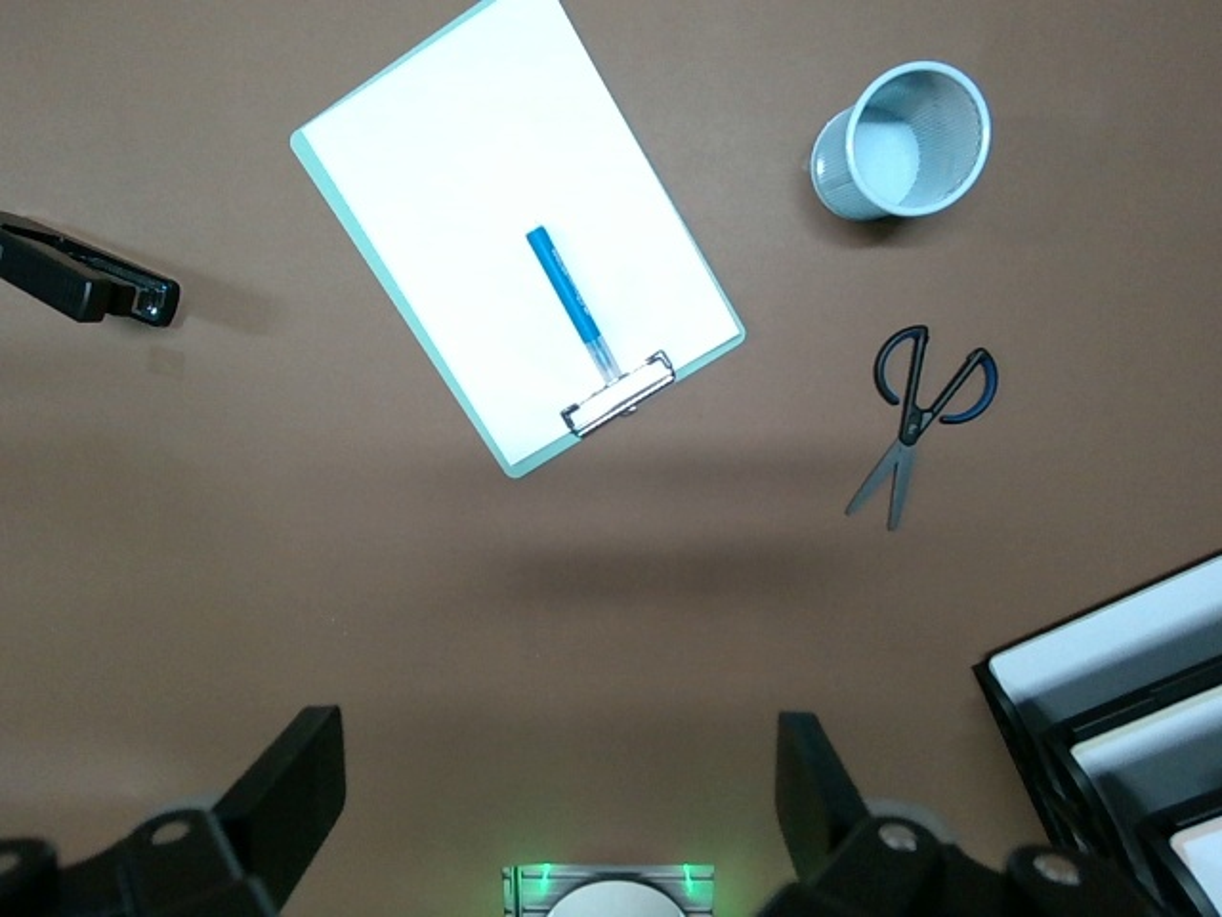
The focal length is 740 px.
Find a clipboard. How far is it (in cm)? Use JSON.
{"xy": [489, 134], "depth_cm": 54.6}
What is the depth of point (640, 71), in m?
0.537
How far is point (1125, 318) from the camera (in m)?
0.566
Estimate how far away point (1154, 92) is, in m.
0.533
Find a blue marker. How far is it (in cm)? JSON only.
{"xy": [537, 237], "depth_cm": 55.1}
